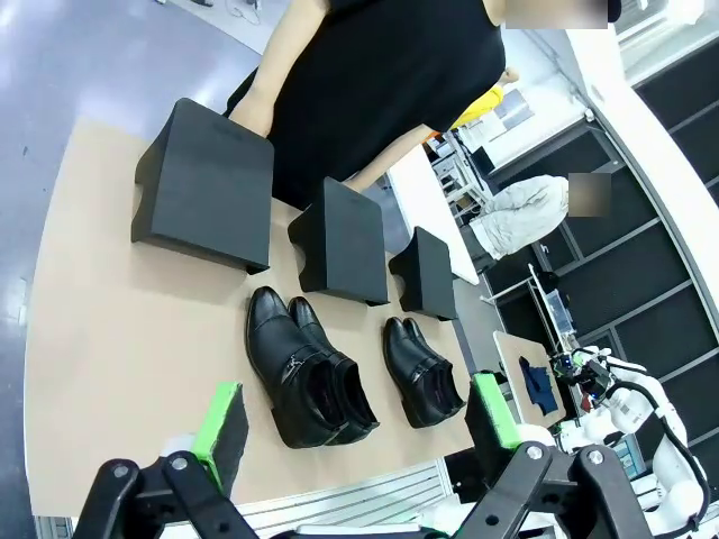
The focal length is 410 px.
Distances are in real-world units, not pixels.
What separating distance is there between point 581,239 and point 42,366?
219.87 inches

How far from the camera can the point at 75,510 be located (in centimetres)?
30.0

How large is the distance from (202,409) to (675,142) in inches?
211.49

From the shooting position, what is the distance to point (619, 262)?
440.2 cm

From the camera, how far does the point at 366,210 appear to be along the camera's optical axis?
2.989 feet

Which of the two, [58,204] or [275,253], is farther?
[275,253]

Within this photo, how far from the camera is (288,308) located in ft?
2.389

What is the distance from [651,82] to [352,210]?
5.352m

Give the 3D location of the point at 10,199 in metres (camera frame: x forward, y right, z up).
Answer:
(1.018, -1.201, 0.263)

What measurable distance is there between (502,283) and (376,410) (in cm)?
525.9

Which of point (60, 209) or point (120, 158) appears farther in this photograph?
point (120, 158)

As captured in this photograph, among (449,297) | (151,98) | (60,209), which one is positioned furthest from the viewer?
(151,98)

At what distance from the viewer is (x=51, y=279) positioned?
39.7 cm

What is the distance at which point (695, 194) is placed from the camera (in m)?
3.415

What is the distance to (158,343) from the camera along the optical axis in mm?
493

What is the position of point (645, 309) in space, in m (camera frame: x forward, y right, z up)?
(4.065, 3.459, -0.408)

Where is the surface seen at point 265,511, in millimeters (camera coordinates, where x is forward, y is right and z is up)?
(618, -163, -412)

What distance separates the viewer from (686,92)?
348.9 cm

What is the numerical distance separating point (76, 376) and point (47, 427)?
0.073 meters

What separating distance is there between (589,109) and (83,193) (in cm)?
586.6

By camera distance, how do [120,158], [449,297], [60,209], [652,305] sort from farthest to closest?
[652,305], [449,297], [120,158], [60,209]

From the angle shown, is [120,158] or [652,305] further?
[652,305]

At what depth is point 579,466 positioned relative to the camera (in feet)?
0.282
